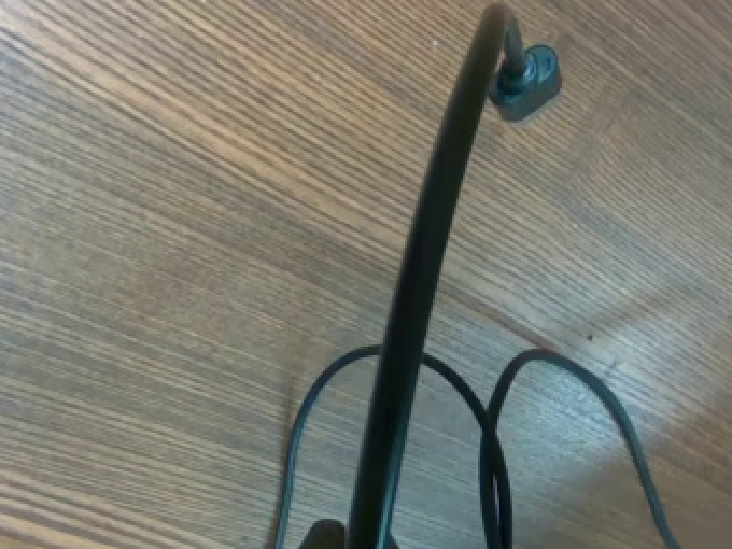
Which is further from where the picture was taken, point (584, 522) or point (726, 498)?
point (726, 498)

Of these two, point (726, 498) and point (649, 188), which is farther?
point (726, 498)

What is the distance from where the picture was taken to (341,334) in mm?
248

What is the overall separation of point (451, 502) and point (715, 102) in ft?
0.623

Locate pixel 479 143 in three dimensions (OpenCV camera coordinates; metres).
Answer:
(0.039, -0.046, 0.247)

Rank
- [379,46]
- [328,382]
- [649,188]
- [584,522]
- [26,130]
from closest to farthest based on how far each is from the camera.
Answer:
1. [26,130]
2. [379,46]
3. [328,382]
4. [649,188]
5. [584,522]

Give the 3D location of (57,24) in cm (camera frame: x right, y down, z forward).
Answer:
(-8.6, -7.0, 19.7)

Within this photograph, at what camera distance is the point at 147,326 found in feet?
0.741

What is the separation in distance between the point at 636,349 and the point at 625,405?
0.026m

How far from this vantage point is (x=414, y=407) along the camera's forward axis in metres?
0.266

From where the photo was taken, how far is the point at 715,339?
12.06 inches

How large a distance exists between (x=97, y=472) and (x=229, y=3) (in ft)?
0.517

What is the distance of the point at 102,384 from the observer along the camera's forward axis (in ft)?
0.741

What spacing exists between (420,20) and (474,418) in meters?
0.149

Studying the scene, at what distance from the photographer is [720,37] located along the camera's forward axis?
268 millimetres

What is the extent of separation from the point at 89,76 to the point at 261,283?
0.081 meters

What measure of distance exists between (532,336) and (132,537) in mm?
167

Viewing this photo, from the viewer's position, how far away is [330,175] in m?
0.233

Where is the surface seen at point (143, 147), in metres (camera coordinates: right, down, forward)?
(-0.067, -0.038, 0.212)

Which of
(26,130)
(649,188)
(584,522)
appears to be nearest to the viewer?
(26,130)

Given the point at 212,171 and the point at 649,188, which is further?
the point at 649,188

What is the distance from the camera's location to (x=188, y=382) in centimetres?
23.5

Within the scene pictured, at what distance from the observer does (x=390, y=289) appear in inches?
9.81
